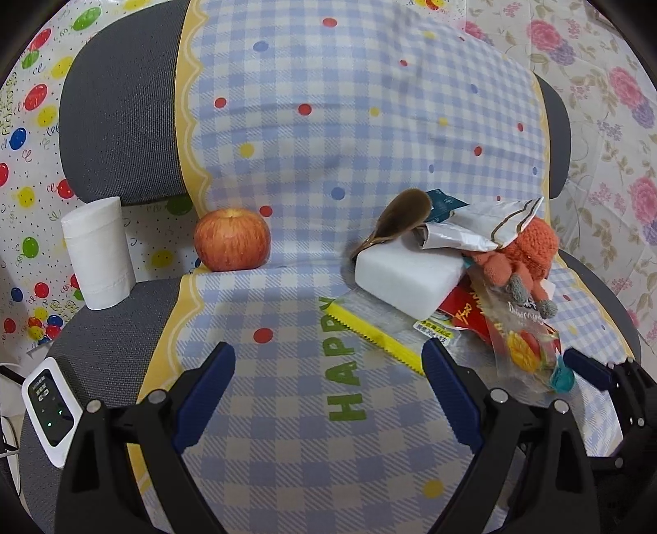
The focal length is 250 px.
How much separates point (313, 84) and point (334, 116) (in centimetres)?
4.0

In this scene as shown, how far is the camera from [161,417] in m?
0.058

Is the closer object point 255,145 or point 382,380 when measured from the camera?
point 382,380

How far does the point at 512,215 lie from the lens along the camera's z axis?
0.551ft

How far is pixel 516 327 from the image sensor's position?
15.3 cm

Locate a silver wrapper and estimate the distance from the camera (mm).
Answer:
(472, 230), 190 mm

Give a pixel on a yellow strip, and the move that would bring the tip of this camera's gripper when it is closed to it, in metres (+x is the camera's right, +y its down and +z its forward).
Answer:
(373, 339), offset (0.032, 0.008, 0.043)

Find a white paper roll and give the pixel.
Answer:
(98, 252)

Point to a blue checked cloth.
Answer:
(296, 431)

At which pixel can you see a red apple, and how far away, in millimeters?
(231,239), 224 millimeters

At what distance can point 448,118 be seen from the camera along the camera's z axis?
250 mm

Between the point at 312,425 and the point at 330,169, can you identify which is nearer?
the point at 312,425

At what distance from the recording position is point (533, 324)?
0.528 feet

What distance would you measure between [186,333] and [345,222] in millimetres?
205

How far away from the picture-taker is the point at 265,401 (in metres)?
0.146

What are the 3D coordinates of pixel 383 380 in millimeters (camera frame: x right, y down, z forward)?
(37, 68, 156)

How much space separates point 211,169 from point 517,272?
0.302 meters

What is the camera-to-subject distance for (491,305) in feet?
0.535

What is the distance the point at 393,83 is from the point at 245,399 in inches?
12.65

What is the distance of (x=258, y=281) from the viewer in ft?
0.767

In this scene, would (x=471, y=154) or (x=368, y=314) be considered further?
(x=471, y=154)

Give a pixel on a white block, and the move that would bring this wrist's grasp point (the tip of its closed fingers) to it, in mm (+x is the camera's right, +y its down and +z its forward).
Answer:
(407, 273), offset (57, -38, 45)

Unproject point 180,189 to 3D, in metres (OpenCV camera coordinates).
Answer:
(-0.157, -0.094, 0.225)
